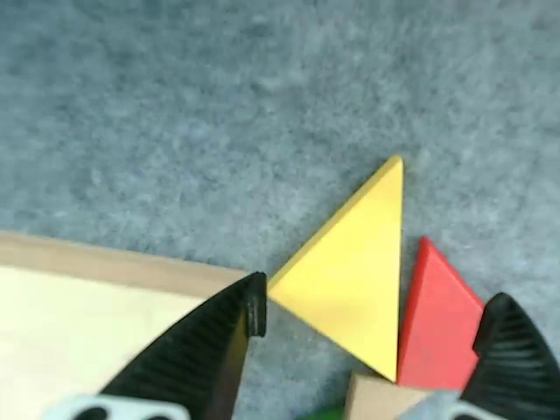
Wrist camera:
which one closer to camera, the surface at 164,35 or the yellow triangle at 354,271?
surface at 164,35
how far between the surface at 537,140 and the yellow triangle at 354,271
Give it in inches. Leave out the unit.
2.9
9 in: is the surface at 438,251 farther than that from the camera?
No
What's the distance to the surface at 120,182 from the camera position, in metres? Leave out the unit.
0.139
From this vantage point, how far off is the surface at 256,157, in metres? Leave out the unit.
0.134
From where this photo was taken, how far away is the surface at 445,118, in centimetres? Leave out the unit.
12.7
